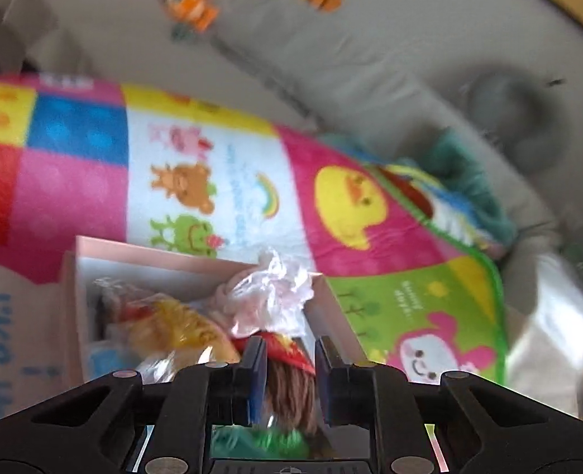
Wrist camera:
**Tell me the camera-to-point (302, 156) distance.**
roughly 52.0 cm

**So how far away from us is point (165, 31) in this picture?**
roughly 109.5 cm

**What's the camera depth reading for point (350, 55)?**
roughly 111.1 cm

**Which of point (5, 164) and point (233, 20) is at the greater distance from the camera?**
point (233, 20)

